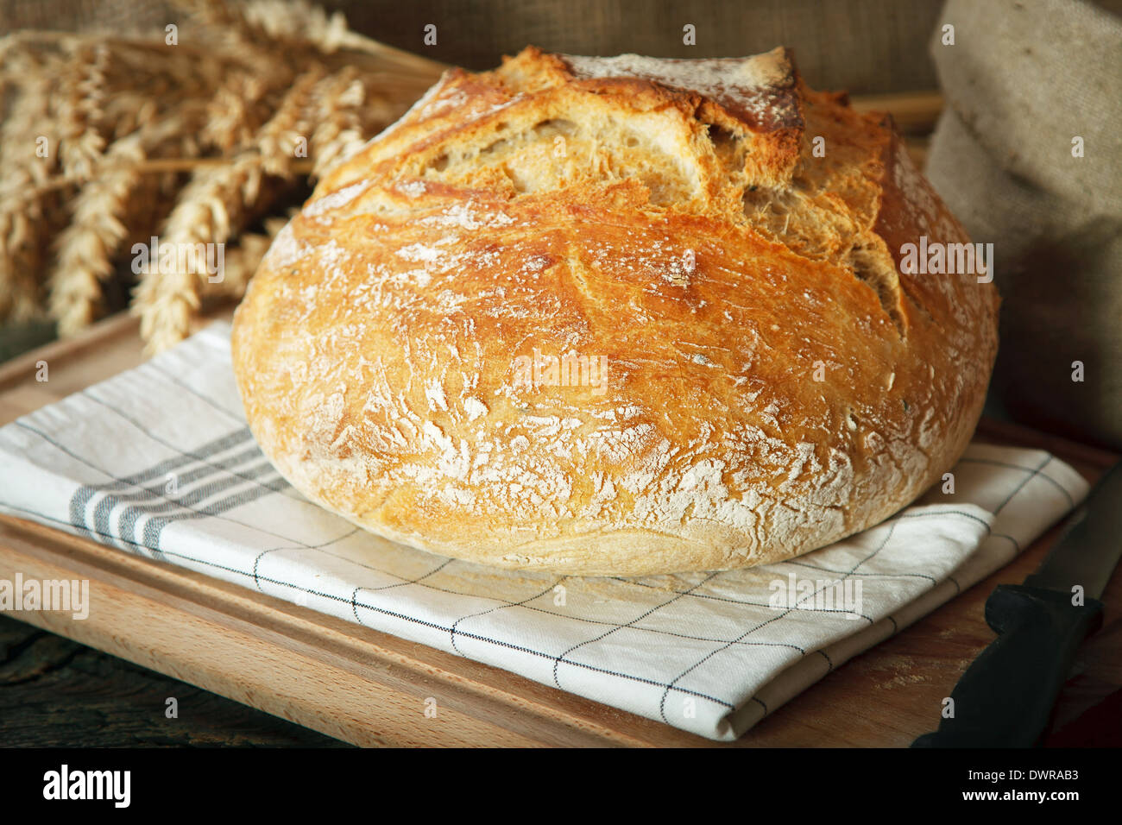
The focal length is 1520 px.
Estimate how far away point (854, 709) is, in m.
0.462
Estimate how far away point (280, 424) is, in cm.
52.4
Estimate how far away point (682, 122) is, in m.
0.519
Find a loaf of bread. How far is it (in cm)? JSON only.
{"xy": [615, 322], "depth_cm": 48.3}
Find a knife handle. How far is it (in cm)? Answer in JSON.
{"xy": [1016, 670], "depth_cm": 43.3}
